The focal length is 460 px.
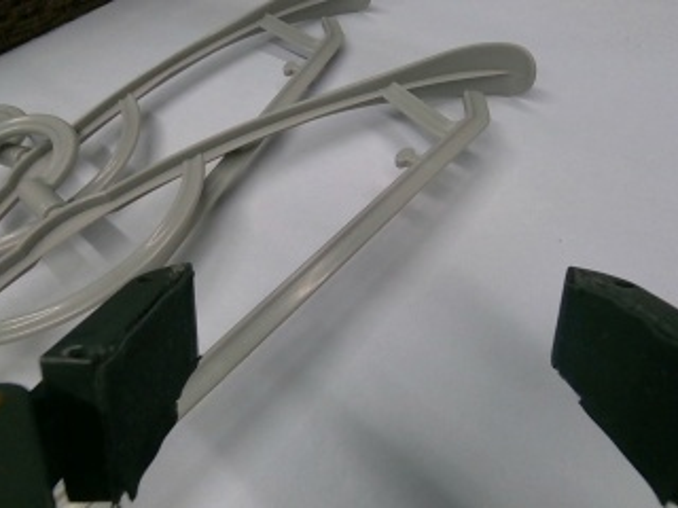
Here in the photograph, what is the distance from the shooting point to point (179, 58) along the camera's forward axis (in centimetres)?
27.7

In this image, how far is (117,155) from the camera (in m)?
0.235

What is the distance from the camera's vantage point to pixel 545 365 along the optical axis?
0.527 ft

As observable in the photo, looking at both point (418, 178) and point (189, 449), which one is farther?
point (418, 178)

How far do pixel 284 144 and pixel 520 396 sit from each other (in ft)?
0.534

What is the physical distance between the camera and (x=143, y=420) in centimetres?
7.2

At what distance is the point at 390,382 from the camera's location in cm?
16.2

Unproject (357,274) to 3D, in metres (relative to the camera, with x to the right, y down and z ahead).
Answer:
(0.007, 0.008, 0.190)

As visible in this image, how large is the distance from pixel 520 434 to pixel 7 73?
0.383m

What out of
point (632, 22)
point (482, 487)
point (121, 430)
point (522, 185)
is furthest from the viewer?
point (632, 22)

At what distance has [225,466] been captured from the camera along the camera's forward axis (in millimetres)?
150

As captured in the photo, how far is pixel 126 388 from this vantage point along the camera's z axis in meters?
0.068

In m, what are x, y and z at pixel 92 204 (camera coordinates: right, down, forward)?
(-0.105, -0.021, 0.193)

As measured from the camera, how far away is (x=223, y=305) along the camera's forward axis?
0.187 meters

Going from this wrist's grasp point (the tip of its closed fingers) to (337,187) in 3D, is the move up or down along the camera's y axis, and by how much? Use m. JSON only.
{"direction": "up", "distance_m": 0.038}

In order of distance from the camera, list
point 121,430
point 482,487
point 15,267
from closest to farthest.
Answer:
point 121,430
point 482,487
point 15,267

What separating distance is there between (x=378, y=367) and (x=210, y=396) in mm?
61

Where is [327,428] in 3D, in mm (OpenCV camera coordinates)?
(-4, 59, 155)

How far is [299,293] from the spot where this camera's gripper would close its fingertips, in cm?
6.7

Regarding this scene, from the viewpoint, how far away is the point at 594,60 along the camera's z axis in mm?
258

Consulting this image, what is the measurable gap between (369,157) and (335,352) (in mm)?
104

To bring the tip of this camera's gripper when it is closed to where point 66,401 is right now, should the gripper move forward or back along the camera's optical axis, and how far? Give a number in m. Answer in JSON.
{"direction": "back", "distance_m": 0.050}

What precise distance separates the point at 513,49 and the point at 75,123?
23.8 cm

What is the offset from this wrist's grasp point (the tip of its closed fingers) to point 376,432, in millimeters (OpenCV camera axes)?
(6, 53, 40)

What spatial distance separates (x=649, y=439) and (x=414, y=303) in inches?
4.28

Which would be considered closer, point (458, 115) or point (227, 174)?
point (227, 174)

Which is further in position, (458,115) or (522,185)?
(458,115)
